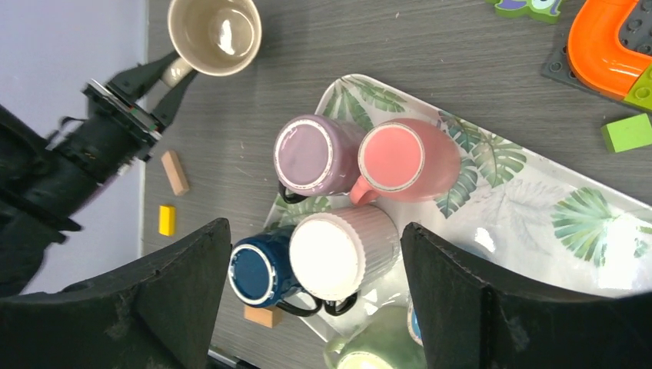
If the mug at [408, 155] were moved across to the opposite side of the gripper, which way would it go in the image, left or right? Left
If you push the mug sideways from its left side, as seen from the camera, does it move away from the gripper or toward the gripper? Away from the gripper
